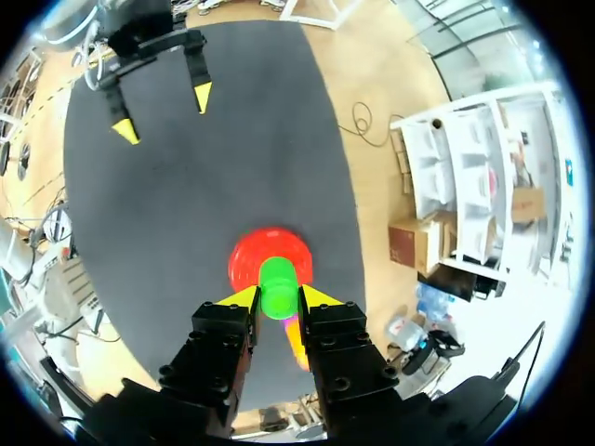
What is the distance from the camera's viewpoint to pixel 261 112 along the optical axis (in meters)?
0.354

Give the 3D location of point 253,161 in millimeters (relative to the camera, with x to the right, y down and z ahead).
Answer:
(-64, -107, 364)

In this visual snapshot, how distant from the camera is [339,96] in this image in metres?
1.143

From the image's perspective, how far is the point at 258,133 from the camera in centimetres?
35.9

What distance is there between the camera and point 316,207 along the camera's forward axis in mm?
410

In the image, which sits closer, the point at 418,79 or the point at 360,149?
the point at 360,149

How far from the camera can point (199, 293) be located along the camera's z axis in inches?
14.28

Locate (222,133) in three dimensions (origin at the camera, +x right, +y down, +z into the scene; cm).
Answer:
(-12.3, -16.1, 34.0)

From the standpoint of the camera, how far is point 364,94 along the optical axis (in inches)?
47.23

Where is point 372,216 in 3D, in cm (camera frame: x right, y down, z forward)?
(60.4, -0.2, 130.4)

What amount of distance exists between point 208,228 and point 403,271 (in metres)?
1.701

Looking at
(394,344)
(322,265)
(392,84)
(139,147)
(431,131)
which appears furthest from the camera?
(394,344)

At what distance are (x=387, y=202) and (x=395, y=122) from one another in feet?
2.128

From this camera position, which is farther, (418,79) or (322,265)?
(418,79)

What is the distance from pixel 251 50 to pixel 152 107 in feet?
0.824

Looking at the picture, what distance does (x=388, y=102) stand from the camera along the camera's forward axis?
1266mm

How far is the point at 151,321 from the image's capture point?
33.5cm

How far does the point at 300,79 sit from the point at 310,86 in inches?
1.09

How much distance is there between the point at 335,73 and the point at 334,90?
16.7cm

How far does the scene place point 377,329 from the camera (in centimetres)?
149.8

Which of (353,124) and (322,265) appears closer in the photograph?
(322,265)

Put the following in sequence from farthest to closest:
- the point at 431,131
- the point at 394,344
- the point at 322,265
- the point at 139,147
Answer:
the point at 394,344, the point at 431,131, the point at 322,265, the point at 139,147

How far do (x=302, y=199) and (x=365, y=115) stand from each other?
3.960ft
